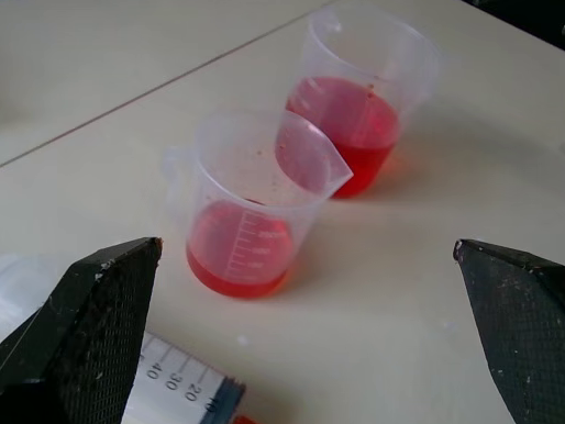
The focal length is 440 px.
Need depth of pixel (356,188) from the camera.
33.0 cm
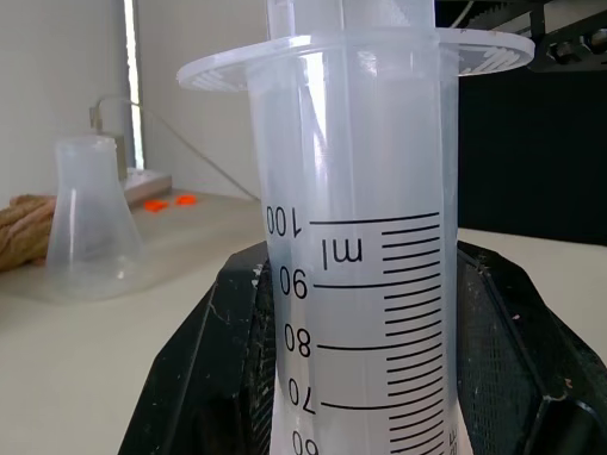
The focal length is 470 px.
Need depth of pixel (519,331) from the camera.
6.5 cm
